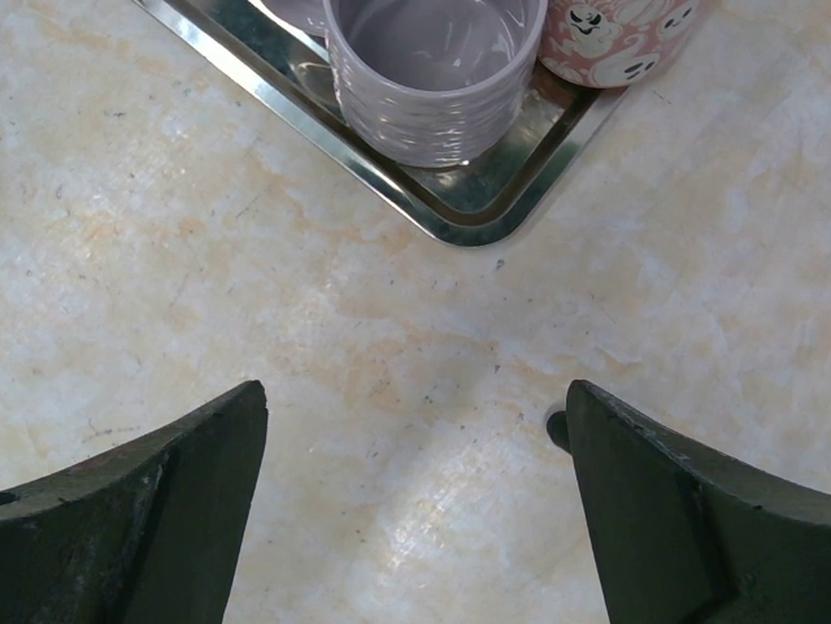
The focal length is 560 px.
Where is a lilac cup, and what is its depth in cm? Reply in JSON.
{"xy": [431, 64], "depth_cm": 30.5}
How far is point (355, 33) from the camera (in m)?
0.300
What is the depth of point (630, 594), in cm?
10.5
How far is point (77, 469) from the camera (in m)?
0.087
